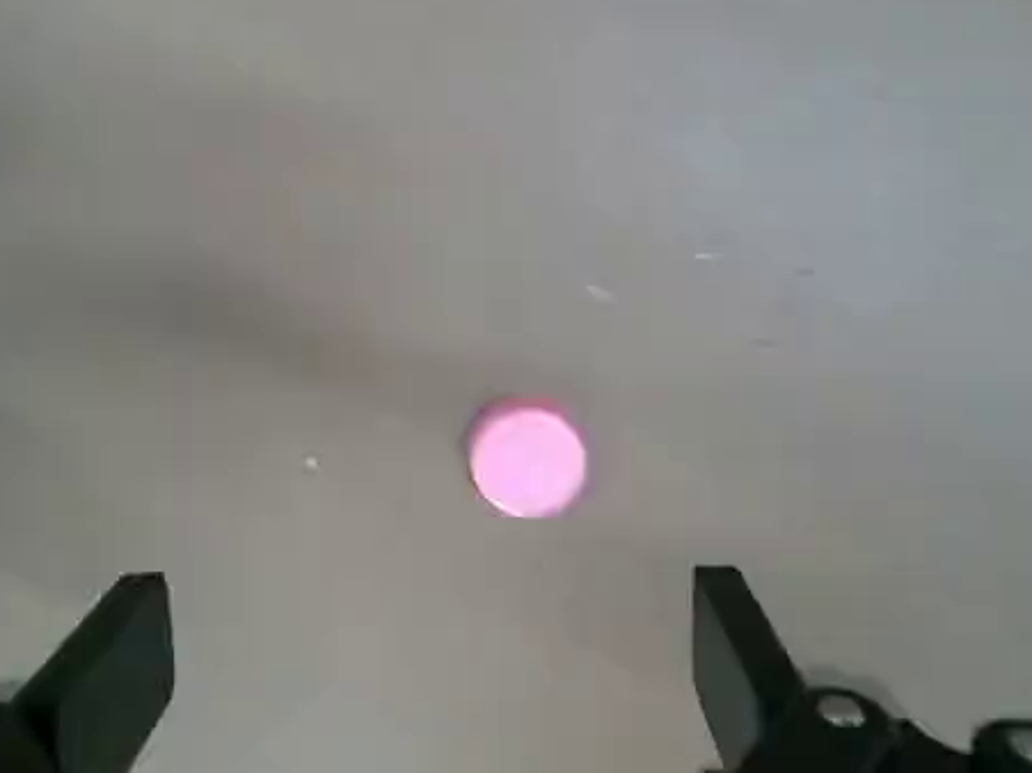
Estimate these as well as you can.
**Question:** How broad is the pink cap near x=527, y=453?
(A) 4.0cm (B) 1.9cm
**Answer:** (A) 4.0cm

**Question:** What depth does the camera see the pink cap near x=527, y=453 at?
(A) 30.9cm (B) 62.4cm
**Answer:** (A) 30.9cm

